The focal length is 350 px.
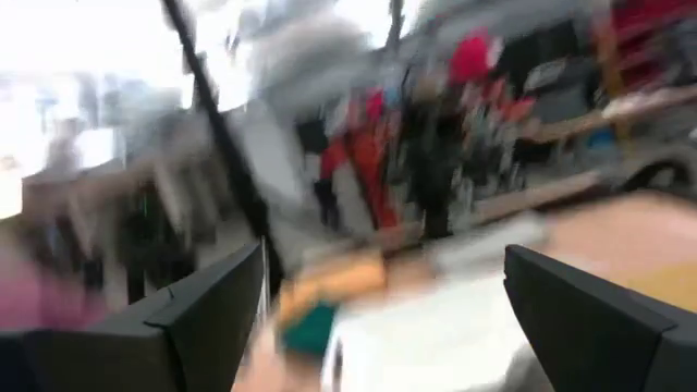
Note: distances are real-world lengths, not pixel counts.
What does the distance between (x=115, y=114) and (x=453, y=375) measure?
321.3 centimetres

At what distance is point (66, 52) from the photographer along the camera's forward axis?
8.669 ft

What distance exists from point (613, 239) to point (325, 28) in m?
3.048

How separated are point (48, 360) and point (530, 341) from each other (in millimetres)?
99

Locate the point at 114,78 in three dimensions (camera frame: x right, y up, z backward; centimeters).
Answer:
(-184.9, 94.7, -274.6)

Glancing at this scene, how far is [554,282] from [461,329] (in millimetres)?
348

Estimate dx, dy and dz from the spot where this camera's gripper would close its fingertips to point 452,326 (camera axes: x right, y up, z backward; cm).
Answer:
(10.5, -12.4, -28.9)

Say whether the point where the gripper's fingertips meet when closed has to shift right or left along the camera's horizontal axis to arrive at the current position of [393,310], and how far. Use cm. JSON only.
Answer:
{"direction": "right", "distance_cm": 3.9}

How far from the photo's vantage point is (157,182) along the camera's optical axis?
2793mm

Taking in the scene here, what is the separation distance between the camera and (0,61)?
251.4 cm

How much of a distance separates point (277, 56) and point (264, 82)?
255mm

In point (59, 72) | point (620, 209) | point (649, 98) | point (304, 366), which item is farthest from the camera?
point (59, 72)

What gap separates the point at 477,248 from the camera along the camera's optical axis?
0.619 meters

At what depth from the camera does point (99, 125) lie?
2736mm

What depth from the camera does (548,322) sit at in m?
0.085

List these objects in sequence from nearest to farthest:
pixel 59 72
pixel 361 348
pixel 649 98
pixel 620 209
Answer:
pixel 361 348 → pixel 620 209 → pixel 649 98 → pixel 59 72

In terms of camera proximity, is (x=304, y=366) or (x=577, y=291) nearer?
(x=577, y=291)

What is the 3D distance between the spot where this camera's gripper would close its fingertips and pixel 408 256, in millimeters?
641

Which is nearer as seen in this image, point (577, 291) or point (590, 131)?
point (577, 291)

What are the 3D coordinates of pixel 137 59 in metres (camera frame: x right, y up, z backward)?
(-1.683, 1.110, -2.769)

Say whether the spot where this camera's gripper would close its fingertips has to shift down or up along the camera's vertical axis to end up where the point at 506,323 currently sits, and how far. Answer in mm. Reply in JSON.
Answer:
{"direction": "down", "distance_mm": 117}

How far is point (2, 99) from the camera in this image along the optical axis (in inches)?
99.44

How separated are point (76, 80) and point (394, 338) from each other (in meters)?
3.318

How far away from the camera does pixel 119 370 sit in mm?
49

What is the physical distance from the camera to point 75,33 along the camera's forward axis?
2.634 m

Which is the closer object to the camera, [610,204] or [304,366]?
[304,366]

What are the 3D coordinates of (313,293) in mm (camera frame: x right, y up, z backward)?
(-67, -168, -633)
